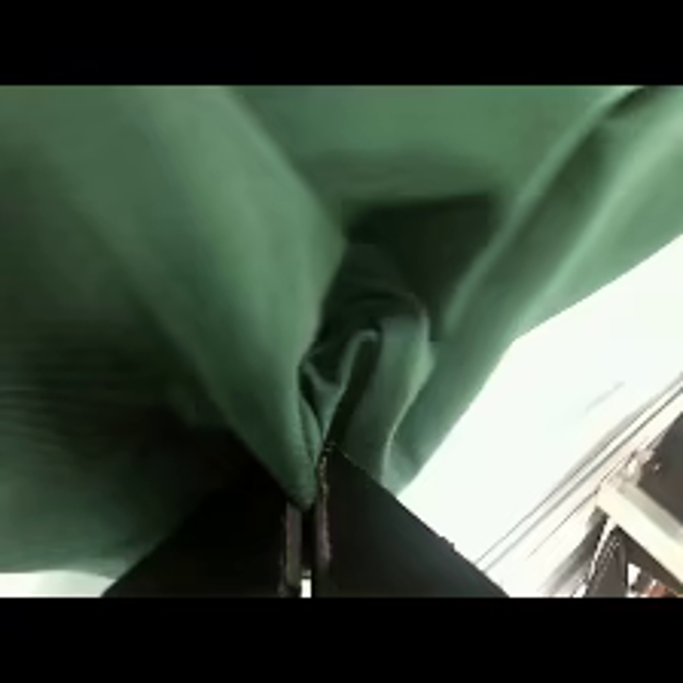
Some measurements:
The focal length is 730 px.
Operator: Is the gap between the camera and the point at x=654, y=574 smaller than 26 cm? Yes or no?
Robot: No.
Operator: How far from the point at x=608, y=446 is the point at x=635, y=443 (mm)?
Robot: 55 mm.
